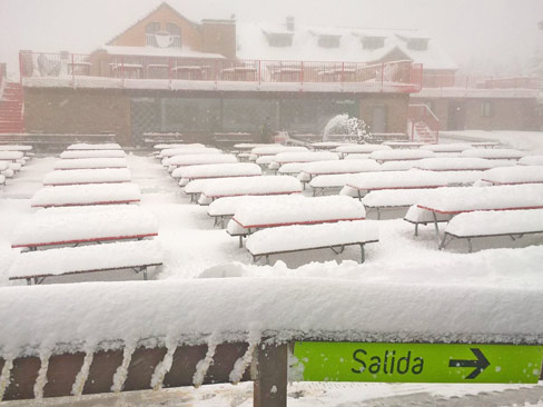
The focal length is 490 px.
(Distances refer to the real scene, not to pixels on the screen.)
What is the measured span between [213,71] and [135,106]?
11625 millimetres

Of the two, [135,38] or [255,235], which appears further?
[135,38]

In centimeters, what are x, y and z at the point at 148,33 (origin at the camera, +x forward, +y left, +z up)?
(3688, 938, 1295)

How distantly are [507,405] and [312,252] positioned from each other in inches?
196

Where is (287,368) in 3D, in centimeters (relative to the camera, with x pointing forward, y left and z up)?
(200, -6, -67)

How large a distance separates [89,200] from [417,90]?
68.1 ft

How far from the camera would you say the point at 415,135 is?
103ft

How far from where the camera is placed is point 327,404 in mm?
4068

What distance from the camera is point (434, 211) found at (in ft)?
30.6

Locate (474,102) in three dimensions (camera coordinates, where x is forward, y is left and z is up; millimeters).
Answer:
(41322, -16536, 8233)

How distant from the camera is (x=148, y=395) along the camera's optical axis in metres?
4.19

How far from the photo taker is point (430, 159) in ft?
48.4

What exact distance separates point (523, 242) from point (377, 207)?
2.67 meters

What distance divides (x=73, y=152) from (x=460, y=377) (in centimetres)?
1683

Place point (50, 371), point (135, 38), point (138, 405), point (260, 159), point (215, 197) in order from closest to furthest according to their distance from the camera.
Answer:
point (50, 371)
point (138, 405)
point (215, 197)
point (260, 159)
point (135, 38)

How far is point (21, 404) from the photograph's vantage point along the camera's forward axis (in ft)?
13.0

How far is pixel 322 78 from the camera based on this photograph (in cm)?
3012

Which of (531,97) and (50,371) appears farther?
(531,97)

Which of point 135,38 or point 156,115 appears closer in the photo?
point 156,115

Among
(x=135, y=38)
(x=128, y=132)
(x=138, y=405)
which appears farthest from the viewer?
(x=135, y=38)

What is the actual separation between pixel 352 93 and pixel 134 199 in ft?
59.4

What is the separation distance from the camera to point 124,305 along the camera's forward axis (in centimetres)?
188

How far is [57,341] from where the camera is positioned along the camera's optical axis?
5.87 feet
